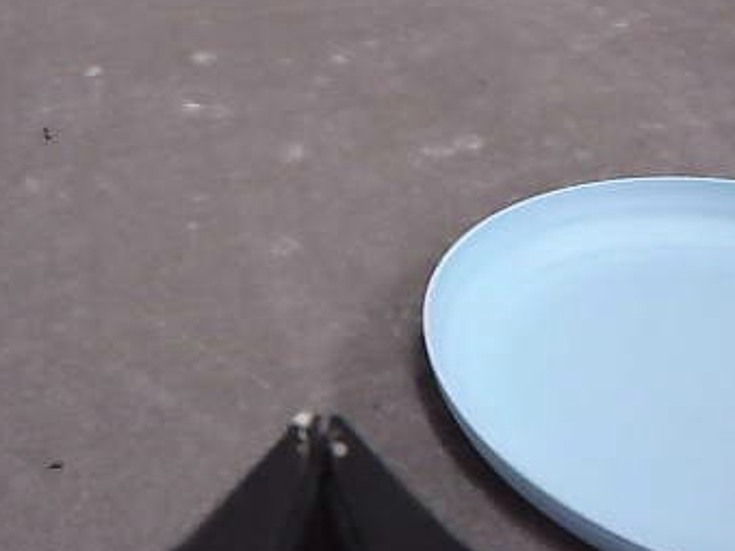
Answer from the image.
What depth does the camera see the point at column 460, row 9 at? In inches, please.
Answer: 25.9
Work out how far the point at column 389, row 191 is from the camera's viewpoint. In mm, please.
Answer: 451
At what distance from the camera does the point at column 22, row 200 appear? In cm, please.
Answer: 44.5
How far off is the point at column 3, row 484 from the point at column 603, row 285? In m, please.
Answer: 0.224
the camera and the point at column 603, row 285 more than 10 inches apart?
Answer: Yes
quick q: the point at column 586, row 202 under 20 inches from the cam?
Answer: Yes
